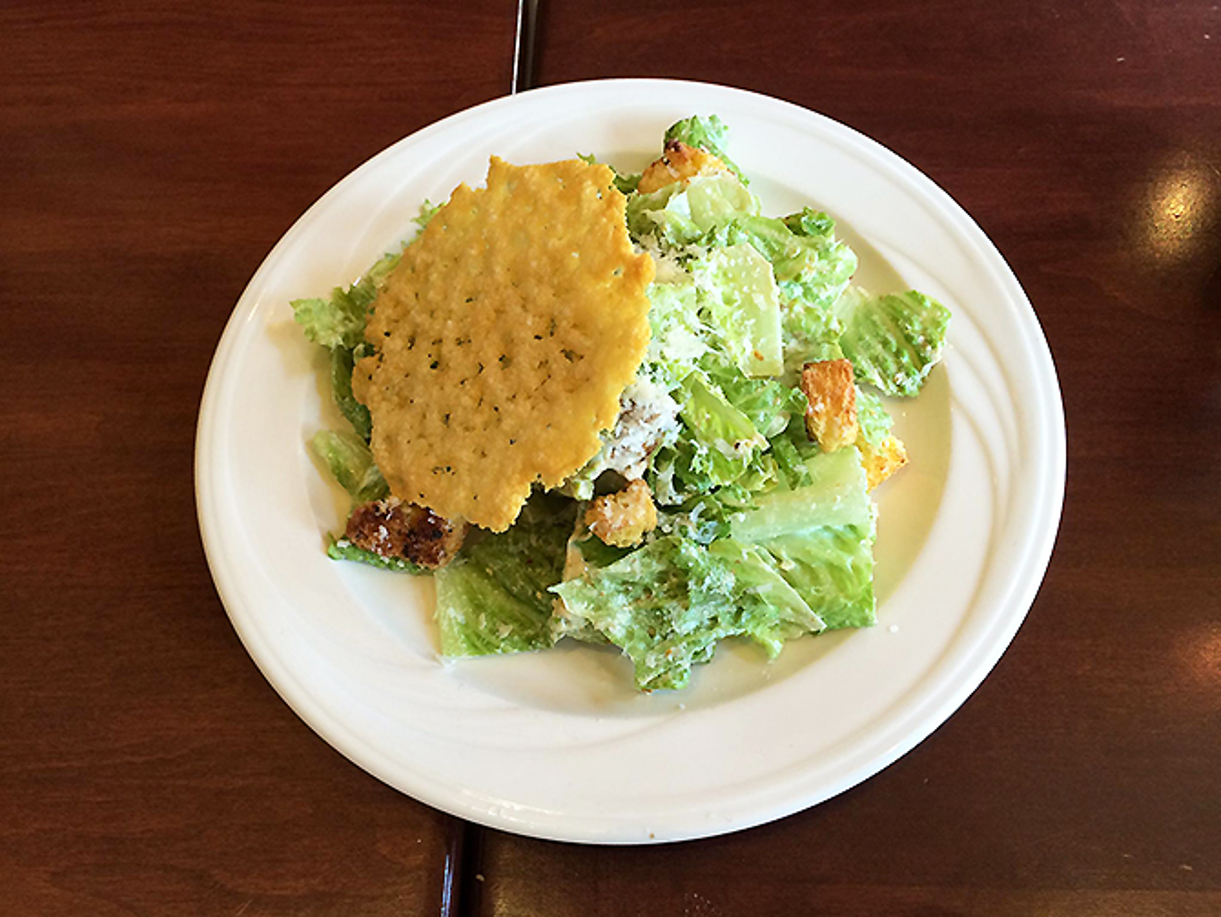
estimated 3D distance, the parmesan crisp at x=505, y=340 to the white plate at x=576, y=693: 11 centimetres.
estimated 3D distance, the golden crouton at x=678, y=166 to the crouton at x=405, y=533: 15 centimetres.
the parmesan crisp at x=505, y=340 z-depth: 34 centimetres.
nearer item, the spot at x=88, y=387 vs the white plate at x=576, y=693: The white plate at x=576, y=693.
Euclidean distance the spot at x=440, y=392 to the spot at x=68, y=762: 17 centimetres.
